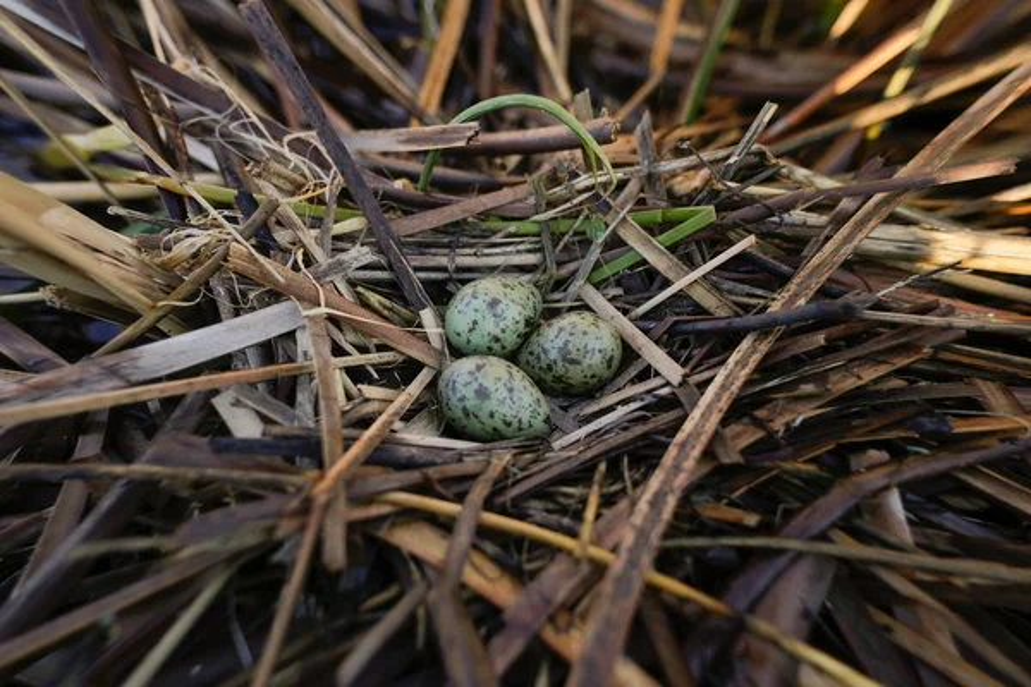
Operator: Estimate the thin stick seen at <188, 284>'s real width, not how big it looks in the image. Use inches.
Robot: 0.2 inches
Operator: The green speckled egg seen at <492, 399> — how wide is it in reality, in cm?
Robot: 3.1 centimetres
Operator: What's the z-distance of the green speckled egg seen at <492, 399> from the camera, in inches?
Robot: 10.4 inches
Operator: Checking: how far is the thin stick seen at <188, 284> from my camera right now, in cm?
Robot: 24.9 centimetres
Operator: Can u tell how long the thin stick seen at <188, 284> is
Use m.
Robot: 0.083 metres
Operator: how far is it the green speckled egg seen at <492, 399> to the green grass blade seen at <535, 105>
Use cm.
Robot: 11.2 centimetres
